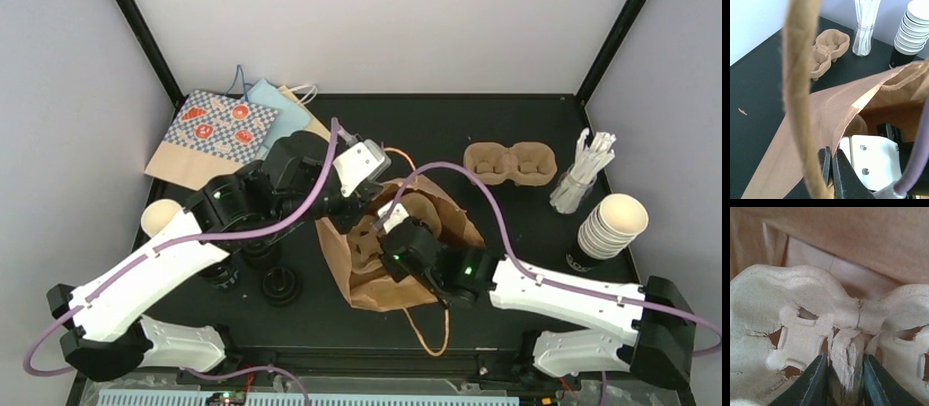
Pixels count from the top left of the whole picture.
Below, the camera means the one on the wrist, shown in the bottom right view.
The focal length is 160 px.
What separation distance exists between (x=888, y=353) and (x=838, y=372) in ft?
0.17

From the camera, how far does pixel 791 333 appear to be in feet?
0.45

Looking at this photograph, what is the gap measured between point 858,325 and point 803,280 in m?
0.04

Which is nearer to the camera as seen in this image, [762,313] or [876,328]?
[876,328]

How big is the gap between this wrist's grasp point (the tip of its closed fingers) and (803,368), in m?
0.05

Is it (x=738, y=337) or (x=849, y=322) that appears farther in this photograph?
(x=738, y=337)

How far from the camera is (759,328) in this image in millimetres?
134

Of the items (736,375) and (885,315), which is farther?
(736,375)

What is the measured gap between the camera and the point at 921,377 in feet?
0.36

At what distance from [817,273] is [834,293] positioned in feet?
0.05

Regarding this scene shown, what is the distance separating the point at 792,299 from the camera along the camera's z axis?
4.84 inches

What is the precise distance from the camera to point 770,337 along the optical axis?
13.9cm

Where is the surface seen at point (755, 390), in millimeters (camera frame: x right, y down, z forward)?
(-49, 57, 112)

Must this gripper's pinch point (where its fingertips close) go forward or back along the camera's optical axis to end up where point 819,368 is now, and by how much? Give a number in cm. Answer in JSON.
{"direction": "back", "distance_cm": 1.8}

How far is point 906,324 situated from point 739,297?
11.5 centimetres

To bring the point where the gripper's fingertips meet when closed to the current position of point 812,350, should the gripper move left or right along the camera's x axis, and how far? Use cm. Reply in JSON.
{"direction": "left", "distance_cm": 2.3}

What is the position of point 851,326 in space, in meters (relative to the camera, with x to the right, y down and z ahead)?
(0.013, 0.011, 0.091)

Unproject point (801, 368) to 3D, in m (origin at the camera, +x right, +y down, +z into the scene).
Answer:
(-0.022, 0.049, 0.128)

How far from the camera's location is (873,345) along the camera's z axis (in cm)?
9.2

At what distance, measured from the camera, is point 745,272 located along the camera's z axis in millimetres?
109

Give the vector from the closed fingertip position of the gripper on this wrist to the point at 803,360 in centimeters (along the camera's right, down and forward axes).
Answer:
(-3.0, 1.0, 3.6)

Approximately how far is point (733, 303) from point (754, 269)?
0.097ft

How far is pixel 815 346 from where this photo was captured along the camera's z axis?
12.9 cm

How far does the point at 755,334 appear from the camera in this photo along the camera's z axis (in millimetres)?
134

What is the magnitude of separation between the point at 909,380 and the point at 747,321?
0.13 metres
